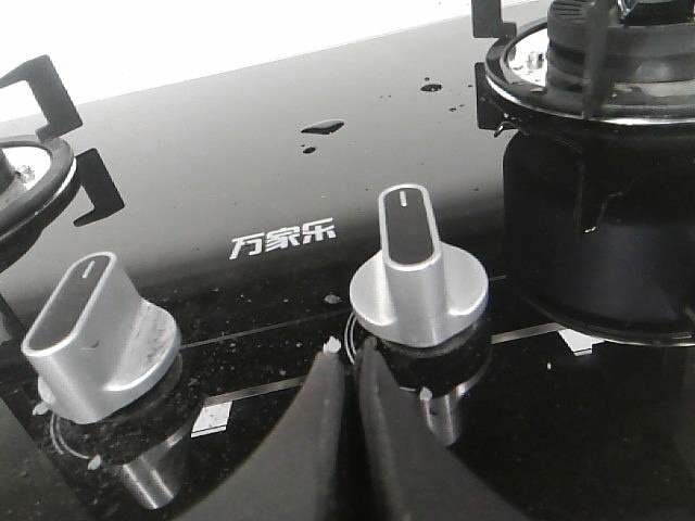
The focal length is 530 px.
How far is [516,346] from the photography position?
16.6 cm

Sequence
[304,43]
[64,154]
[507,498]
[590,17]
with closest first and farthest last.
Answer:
[507,498] → [590,17] → [64,154] → [304,43]

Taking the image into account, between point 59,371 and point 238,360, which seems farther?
point 238,360

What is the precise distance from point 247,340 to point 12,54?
506 mm

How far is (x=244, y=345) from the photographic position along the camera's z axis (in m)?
0.19

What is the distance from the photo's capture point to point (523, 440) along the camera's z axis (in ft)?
0.46

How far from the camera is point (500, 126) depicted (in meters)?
0.28

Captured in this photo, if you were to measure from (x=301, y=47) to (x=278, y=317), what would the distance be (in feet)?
1.37

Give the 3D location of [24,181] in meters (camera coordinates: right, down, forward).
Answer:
(-0.203, -0.036, 0.338)

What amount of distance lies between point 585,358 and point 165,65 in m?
0.51

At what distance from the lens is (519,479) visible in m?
0.13

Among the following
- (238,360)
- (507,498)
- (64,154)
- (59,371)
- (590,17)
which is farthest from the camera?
(64,154)

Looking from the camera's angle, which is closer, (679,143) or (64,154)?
(679,143)

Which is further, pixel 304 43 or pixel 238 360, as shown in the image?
pixel 304 43

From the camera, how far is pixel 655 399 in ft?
0.47

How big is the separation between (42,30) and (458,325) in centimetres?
54.9

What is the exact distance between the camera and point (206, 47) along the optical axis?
0.55 meters

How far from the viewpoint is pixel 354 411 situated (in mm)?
94

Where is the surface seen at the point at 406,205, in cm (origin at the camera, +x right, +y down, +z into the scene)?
(1.8, -1.0, 16.7)

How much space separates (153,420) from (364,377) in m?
0.11

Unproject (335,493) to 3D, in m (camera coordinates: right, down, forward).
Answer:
(-0.002, 0.033, 0.069)

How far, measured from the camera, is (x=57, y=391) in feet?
0.51

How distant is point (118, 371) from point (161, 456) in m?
0.03
